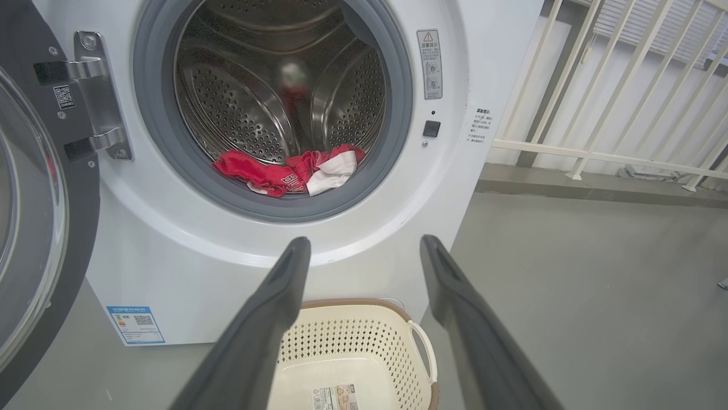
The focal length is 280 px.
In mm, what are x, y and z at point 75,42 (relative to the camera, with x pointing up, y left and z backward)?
(155, 286, -252)

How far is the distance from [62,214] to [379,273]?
0.41 meters

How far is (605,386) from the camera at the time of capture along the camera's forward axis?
0.55 metres

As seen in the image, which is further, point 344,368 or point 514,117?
point 514,117

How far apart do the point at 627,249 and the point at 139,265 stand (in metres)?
1.46

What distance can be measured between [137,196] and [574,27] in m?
1.64

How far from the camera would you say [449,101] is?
14.38 inches

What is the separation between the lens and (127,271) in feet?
1.27

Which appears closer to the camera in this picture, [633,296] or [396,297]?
[396,297]

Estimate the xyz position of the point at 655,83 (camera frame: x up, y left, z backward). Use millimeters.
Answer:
(556, -1405, -1244)

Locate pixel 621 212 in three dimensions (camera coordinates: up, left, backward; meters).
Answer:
(-0.065, -1.227, -1.269)

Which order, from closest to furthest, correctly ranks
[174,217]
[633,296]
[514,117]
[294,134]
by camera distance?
[174,217] → [294,134] → [633,296] → [514,117]

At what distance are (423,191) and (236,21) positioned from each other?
0.44 meters

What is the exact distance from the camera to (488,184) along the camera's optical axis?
129.2 centimetres

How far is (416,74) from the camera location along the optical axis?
34.2 centimetres

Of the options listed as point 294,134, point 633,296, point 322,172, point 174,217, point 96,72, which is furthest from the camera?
point 633,296

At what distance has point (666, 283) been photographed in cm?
85.8

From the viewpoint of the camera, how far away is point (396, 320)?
0.49 metres

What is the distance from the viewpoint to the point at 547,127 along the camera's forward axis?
139.7 centimetres

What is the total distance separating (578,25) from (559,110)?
0.38m

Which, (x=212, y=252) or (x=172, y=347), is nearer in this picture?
(x=212, y=252)

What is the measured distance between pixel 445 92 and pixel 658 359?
2.770ft

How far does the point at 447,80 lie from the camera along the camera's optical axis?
0.35 meters
